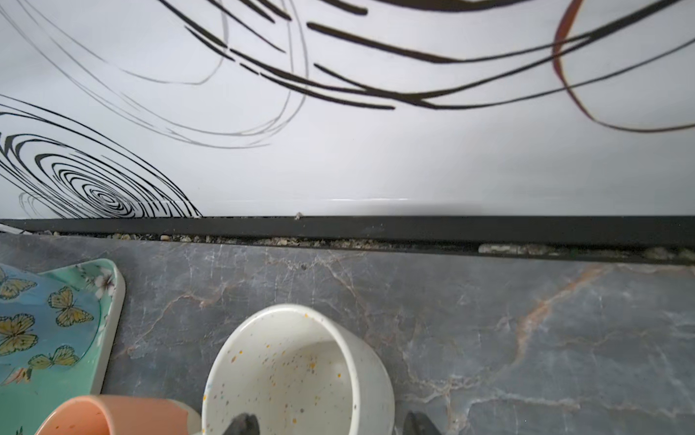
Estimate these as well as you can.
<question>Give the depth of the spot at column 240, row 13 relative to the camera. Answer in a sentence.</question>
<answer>The spot at column 240, row 13 sits 17.6 centimeters from the camera.</answer>
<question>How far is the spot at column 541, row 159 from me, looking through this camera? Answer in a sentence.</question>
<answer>The distance from the camera to the spot at column 541, row 159 is 21.6 centimeters.</answer>
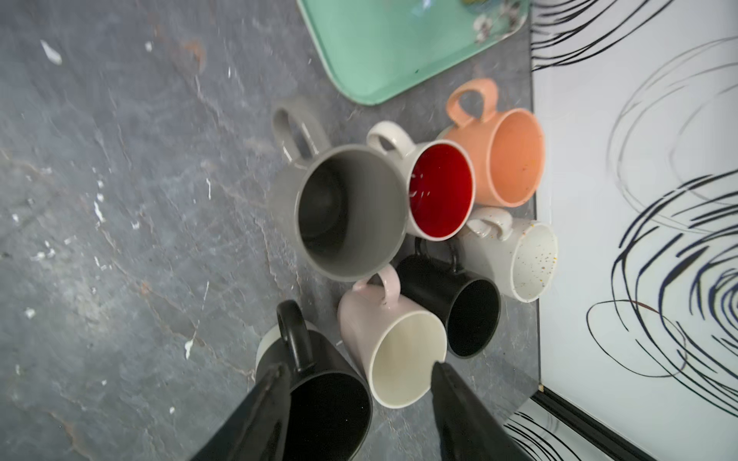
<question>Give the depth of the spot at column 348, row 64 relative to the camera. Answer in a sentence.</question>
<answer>The spot at column 348, row 64 sits 25.4 centimeters from the camera.</answer>
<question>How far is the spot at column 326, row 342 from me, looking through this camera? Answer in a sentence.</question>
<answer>The distance from the camera to the spot at column 326, row 342 is 22.4 centimeters.</answer>
